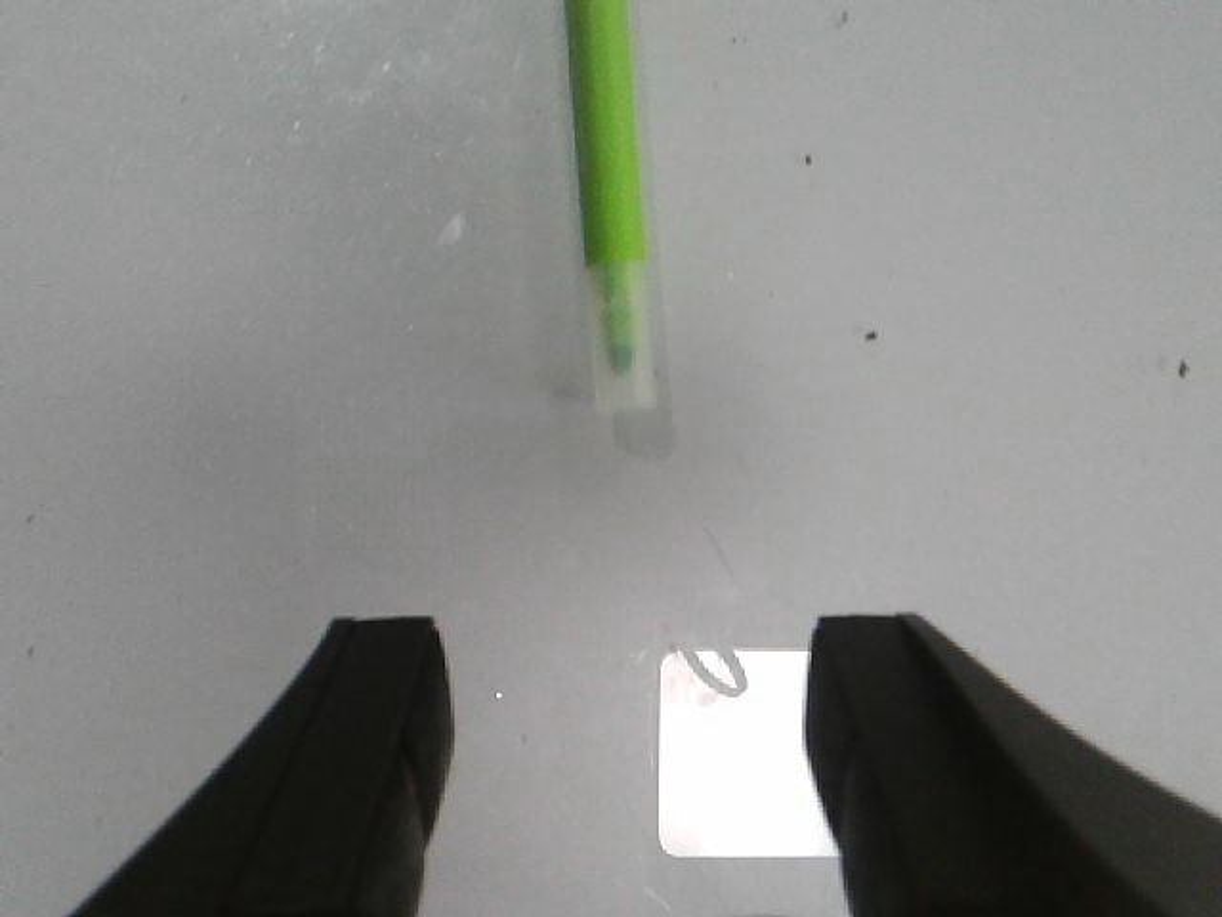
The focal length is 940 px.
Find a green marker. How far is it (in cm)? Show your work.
Location: (625, 300)
Endpoints: (582, 206), (643, 201)
Apparent size = √((643 − 582)² + (206 − 201)²) = 61 px
Real size ≈ 1.6 cm
Distance = focal length × real size / apparent size = 940 × 1.6 / 61 = 24.7 cm
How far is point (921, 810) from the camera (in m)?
0.08
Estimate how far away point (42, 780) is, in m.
0.24
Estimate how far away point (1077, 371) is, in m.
0.25
